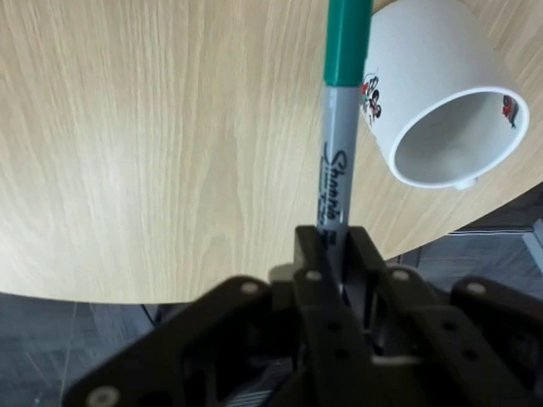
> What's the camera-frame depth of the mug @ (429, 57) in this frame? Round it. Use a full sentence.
The distance between the lens and the mug @ (429, 57) is 29 cm.
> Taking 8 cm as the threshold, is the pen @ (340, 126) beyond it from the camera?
Yes
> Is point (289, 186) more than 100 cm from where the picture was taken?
No
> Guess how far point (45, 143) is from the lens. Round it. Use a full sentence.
In this image, the depth of point (45, 143) is roughly 38 cm.
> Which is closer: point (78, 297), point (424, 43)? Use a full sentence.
Of point (78, 297) and point (424, 43), the one in front from the camera's view is point (424, 43).
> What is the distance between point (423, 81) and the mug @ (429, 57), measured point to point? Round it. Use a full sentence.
The estimated distance from the mug @ (429, 57) to point (423, 81) is 2 cm.
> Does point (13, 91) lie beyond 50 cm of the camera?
No
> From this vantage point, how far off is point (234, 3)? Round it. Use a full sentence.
In this image, the depth of point (234, 3) is roughly 31 cm.
